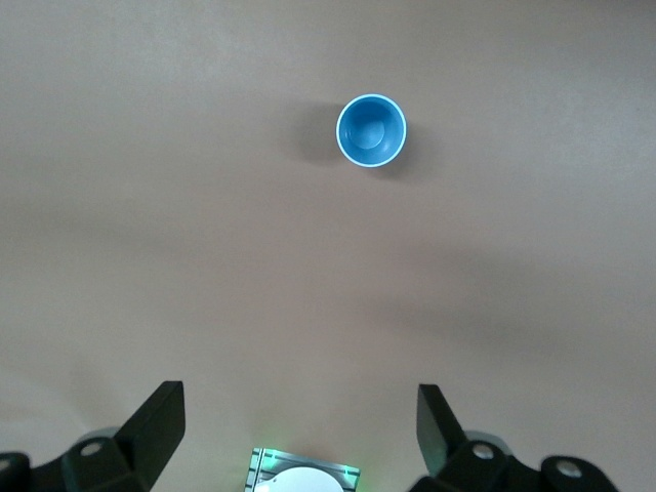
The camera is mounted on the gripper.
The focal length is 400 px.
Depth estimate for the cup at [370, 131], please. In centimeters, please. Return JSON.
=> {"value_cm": 54.4}
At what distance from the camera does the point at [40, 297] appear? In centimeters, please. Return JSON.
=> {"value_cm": 63.1}
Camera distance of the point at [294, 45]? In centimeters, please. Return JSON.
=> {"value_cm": 51.4}
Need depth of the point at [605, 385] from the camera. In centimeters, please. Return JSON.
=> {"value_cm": 63.0}
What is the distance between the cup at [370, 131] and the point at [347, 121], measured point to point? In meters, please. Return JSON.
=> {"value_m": 0.040}
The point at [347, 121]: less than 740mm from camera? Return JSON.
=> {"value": true}
